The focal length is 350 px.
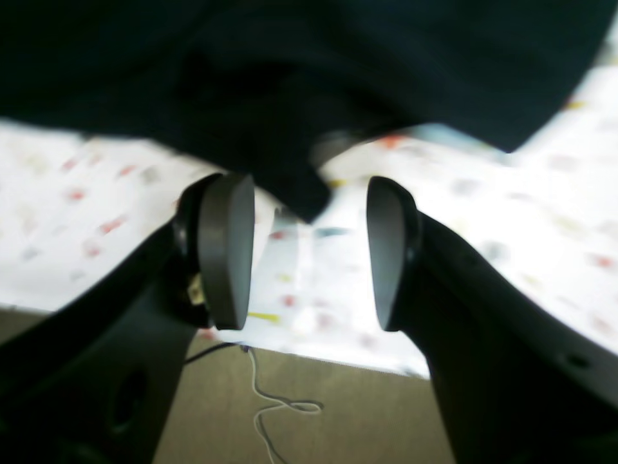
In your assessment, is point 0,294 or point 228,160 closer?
point 228,160

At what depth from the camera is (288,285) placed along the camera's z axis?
0.214m

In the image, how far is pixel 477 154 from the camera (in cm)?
18.5

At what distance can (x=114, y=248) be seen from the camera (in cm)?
22.1

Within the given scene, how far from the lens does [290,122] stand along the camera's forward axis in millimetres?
178

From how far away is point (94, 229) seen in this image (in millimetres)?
220

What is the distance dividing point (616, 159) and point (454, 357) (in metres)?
0.174

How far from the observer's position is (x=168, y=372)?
3.15 inches

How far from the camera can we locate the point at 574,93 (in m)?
0.172

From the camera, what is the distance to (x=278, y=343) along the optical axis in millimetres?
221

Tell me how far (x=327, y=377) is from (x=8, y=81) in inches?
39.14

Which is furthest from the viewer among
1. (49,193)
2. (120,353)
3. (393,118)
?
(49,193)

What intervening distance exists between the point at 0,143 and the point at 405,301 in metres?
0.258

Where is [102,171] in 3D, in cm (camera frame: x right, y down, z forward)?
(-12.4, -3.6, 21.1)

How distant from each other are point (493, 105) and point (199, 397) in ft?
3.826

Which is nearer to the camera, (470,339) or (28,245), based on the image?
(470,339)

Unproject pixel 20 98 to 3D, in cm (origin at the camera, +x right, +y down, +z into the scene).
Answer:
(-16.9, -7.8, 20.3)

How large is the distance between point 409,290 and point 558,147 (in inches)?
5.90

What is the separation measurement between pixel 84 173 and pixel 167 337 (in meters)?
0.180

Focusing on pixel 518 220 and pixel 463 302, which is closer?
pixel 463 302

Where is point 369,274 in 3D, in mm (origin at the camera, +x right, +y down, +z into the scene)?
(35, 25, 207)

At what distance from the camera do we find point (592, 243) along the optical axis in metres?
0.188

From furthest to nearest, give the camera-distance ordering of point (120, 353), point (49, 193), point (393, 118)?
point (49, 193), point (393, 118), point (120, 353)
